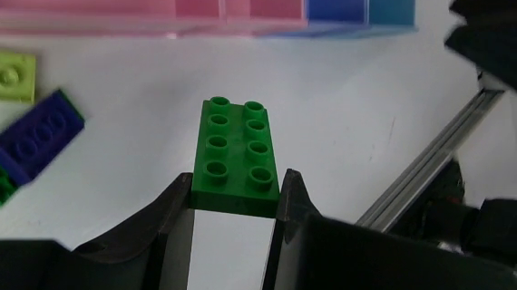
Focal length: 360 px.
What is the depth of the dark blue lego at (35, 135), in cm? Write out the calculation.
True size ≈ 3.0 cm
Edge pixels: (21, 117), (53, 159)
Apparent size = √((53 - 21)² + (159 - 117)²) = 53 px
Depth = focal length · true size / apparent size = 360 · 3.0 / 53 = 20.4 cm
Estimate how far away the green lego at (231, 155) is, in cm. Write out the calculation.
True size ≈ 3.1 cm
Edge pixels: (197, 151), (274, 161)
Apparent size = √((274 - 197)² + (161 - 151)²) = 78 px
Depth = focal length · true size / apparent size = 360 · 3.1 / 78 = 14.3 cm
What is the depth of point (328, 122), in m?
0.41
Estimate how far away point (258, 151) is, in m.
0.15
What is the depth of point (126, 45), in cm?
27.8
